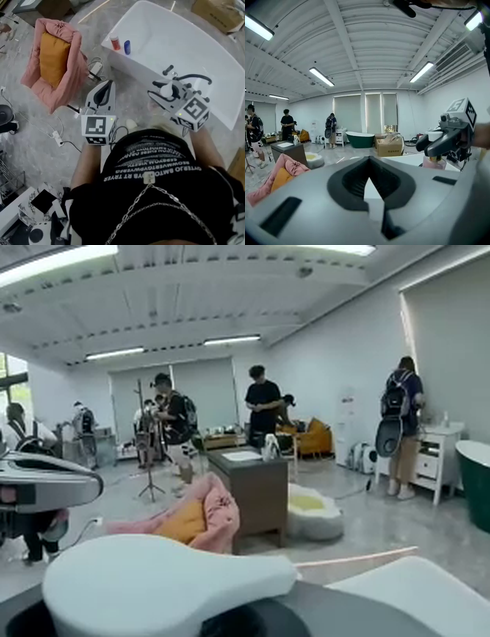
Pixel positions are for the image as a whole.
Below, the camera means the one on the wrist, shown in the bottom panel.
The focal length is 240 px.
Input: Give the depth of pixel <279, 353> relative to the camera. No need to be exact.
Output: 536 centimeters.
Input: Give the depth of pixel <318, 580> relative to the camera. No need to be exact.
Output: 152 centimeters.
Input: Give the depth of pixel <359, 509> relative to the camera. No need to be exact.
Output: 249 centimeters.
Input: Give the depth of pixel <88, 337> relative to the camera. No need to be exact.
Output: 335 centimeters.
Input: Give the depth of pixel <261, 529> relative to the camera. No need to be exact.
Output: 186 centimeters.
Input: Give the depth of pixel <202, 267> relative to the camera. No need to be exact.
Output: 222 centimeters.
